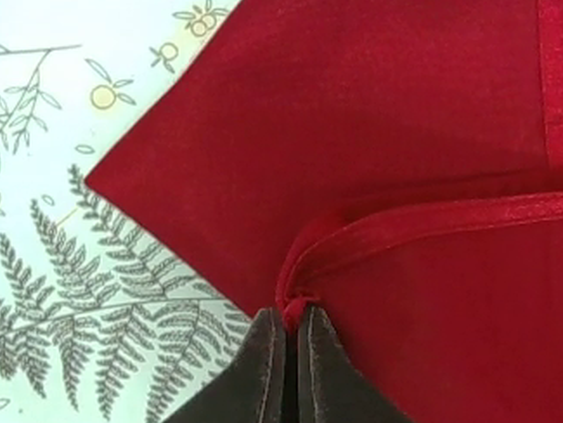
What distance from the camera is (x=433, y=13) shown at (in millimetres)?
209

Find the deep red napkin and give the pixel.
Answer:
[472, 75]

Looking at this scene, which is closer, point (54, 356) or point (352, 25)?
point (352, 25)

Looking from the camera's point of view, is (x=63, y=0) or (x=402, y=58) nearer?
(x=402, y=58)

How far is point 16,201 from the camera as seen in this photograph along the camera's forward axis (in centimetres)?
24.3

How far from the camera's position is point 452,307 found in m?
0.22

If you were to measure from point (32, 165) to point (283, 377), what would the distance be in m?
0.17

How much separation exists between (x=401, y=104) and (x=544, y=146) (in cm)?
4.7

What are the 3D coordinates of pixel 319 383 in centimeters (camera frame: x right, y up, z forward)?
(0.6, -2.5, 9.9)

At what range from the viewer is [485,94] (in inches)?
8.32

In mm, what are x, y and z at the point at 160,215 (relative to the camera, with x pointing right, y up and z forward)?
(-40, -2, 229)

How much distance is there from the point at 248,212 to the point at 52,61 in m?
0.09

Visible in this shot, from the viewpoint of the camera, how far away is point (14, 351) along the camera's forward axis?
251 millimetres

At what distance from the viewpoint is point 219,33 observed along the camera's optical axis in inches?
8.53

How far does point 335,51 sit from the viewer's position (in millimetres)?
213

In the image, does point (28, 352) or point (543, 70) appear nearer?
point (543, 70)

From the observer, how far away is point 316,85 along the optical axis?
8.51 inches

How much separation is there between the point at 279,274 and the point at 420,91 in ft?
0.24
